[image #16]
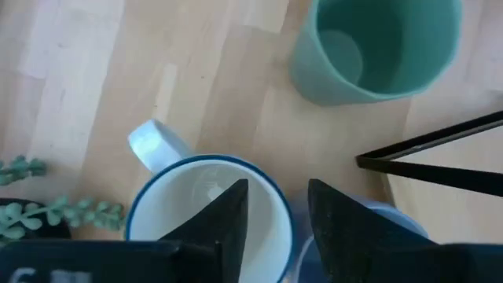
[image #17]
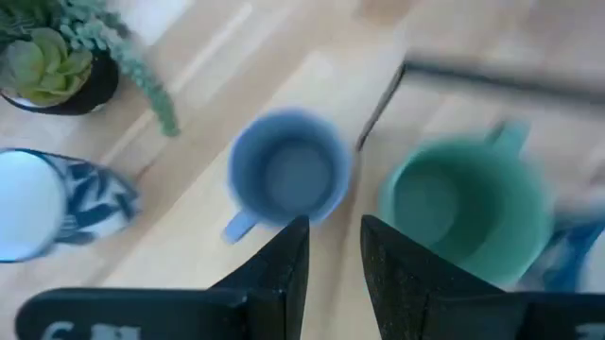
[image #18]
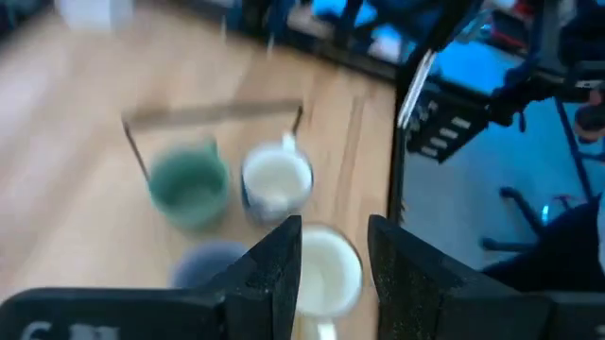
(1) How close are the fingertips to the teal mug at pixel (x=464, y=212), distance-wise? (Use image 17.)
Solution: 20.5 cm.
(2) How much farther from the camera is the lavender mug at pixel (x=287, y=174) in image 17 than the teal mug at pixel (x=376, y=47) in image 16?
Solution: 9.3 cm.
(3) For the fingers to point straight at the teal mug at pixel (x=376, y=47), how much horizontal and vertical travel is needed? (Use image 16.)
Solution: Right 10.1 cm, up 5.9 cm.
